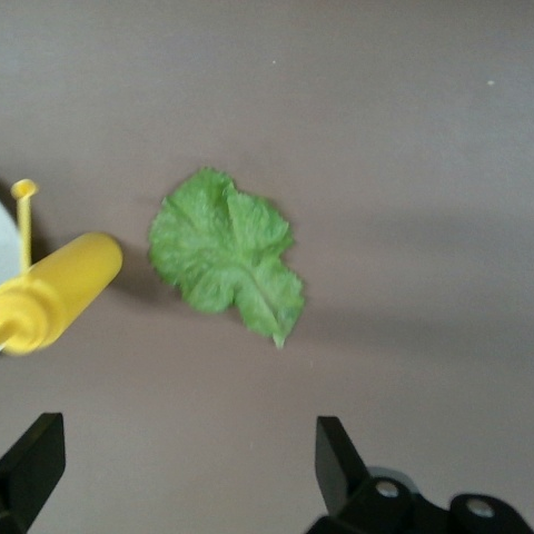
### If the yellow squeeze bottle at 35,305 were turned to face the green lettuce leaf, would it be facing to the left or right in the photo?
Right.

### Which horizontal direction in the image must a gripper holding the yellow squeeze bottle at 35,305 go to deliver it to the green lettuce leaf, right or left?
Right.

